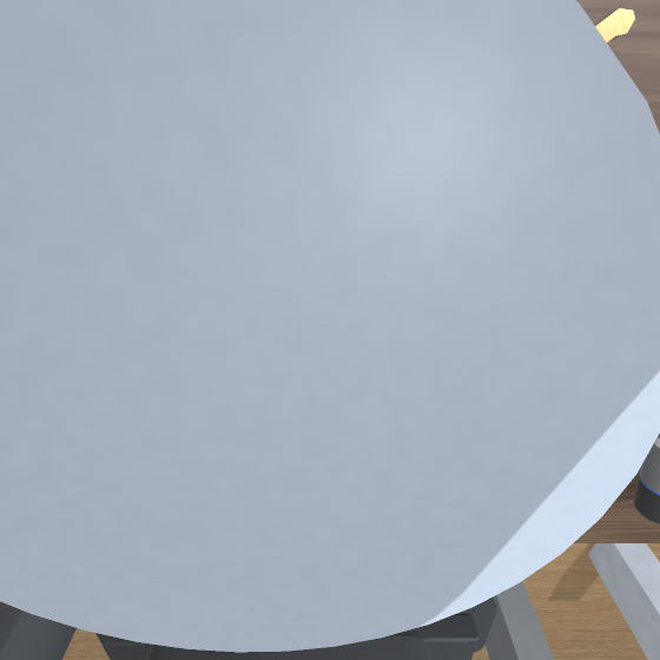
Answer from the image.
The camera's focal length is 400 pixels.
- Aligning with the bottle. Lateral correction? Vertical correction?
[A] 1 cm right, 11 cm up [B] 1 cm right, 11 cm down
- [A] 1 cm right, 11 cm up
- left/right distance from the fingertips to the spot at column 596, row 24
[A] 9 cm right [B] 9 cm left
- [A] 9 cm right
- Shift needed to aim at the spot at column 628, row 32, excluding any forward motion?
[A] 10 cm left, 14 cm down [B] 10 cm right, 14 cm down [C] 10 cm right, 14 cm up [D] 10 cm left, 14 cm up
- [C] 10 cm right, 14 cm up
- Along the tool's pointing axis, how far past the tip is the spot at column 628, row 32?
[A] 2 cm [B] 20 cm [C] 4 cm [D] 9 cm
- [A] 2 cm
